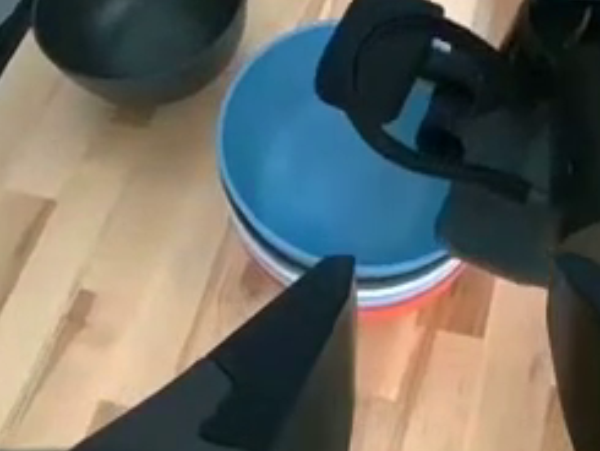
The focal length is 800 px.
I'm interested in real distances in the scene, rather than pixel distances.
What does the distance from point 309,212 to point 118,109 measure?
0.233m

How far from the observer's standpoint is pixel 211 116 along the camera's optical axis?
606 millimetres

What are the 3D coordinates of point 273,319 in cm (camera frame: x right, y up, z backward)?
(-0.3, -1.0, -8.6)

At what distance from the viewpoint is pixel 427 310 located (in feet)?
1.696

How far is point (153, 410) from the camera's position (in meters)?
0.068

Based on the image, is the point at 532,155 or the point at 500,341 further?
the point at 500,341

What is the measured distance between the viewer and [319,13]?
0.638 meters

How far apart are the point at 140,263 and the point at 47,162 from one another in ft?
0.375

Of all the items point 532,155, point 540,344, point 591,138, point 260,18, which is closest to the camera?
point 591,138

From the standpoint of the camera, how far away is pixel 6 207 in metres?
0.592

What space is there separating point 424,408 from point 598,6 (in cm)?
32.8

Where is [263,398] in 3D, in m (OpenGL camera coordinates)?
(-0.003, -0.014, -0.069)

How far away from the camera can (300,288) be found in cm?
9.6

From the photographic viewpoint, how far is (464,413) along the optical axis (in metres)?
0.485

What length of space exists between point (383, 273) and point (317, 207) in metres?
0.067

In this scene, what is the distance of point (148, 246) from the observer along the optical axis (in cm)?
56.3

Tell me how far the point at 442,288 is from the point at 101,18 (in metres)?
0.323

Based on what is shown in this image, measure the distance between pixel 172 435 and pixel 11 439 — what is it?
49.3 cm

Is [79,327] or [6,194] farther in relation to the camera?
[6,194]

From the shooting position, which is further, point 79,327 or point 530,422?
point 79,327

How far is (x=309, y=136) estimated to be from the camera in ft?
1.546

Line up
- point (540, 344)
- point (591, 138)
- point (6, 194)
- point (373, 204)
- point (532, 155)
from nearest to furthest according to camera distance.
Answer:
point (591, 138) → point (532, 155) → point (373, 204) → point (540, 344) → point (6, 194)

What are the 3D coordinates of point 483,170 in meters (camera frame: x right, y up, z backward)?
(0.065, 0.019, -0.276)
